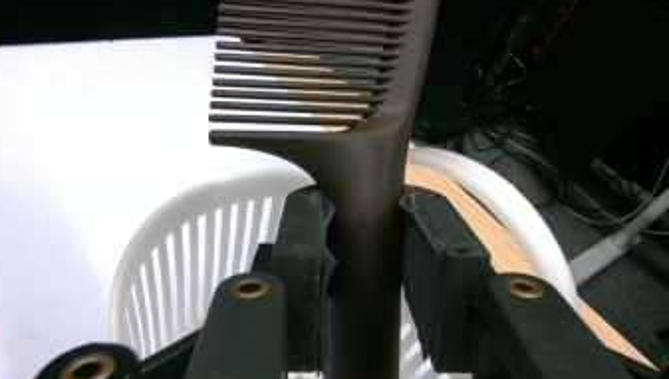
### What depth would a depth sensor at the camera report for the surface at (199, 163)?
29.6 cm

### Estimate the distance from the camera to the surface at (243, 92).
9.1 cm

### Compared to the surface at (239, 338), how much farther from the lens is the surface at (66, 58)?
28.3 cm

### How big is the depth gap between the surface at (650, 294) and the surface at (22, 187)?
104.2 cm

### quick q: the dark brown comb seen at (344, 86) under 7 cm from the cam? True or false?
false

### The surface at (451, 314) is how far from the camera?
7.5 cm

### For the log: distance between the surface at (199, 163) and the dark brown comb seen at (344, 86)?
22.6 cm

